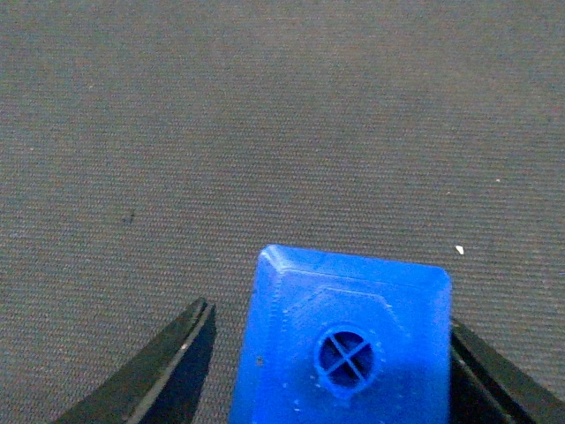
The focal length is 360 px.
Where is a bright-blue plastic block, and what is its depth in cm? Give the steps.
Pixel: (346, 340)
Endpoints: (244, 334), (448, 338)
Size in pixels = sqrt((448 - 244)**2 + (338 - 334)**2) = 204 px
Actual size ~ 4.3 cm
Distance from the camera = focal length * actual size / size in pixels = 360 * 4.3 / 204 = 7.6 cm
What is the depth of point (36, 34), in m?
0.197
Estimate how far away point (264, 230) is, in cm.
15.1
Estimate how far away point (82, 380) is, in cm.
14.0
